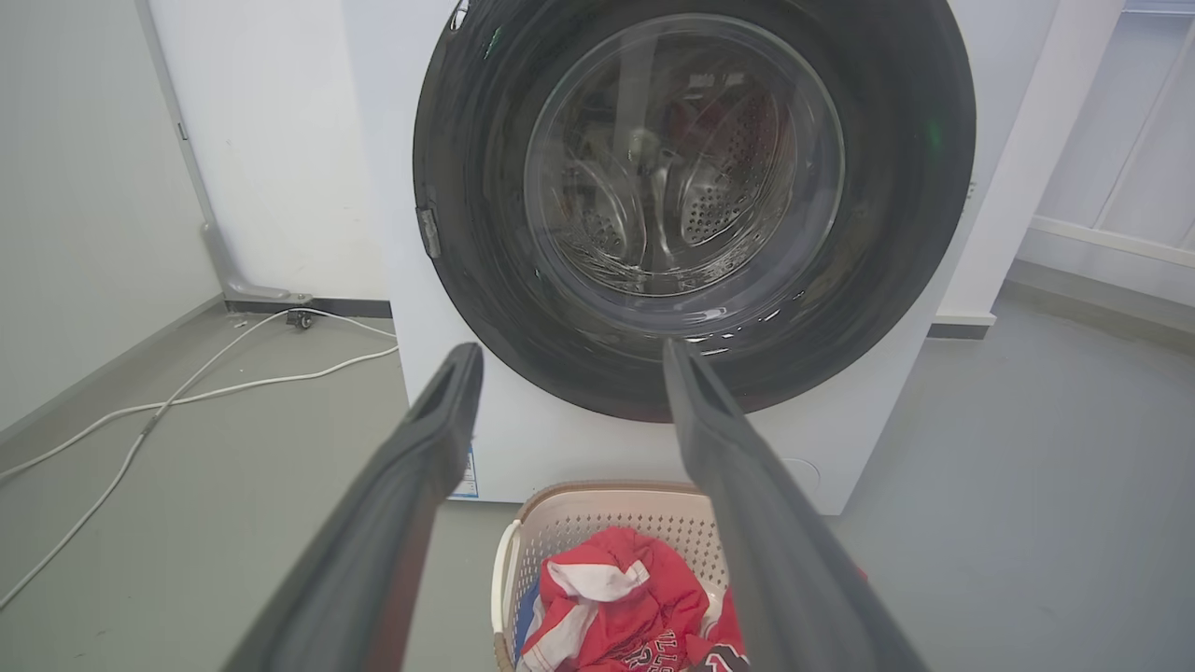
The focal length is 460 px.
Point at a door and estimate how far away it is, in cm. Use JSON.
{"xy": [915, 187], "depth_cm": 39.2}
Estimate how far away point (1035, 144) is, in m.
0.944
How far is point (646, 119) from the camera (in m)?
0.447
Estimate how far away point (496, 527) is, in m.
0.657
